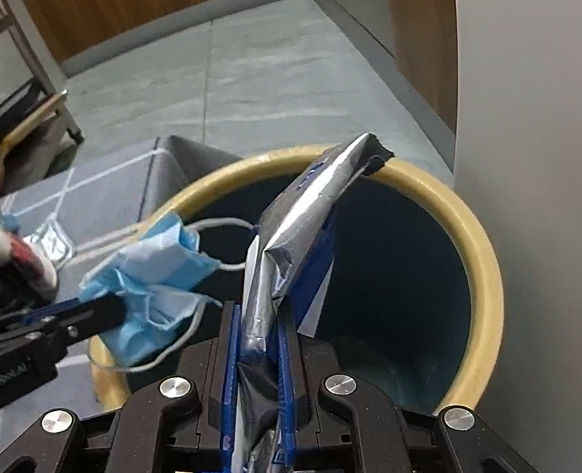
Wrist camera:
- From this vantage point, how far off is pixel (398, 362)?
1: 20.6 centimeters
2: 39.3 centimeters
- 2
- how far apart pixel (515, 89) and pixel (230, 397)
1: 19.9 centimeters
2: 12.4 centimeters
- 1
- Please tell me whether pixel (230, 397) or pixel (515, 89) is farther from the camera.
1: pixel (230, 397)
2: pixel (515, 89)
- 2
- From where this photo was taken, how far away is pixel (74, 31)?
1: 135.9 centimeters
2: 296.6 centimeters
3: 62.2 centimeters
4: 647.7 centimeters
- 1
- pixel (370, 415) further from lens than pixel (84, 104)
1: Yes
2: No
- 2
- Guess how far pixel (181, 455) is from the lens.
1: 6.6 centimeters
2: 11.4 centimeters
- 1
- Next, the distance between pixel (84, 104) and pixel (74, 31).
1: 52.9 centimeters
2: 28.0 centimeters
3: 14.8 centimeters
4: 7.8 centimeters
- 1
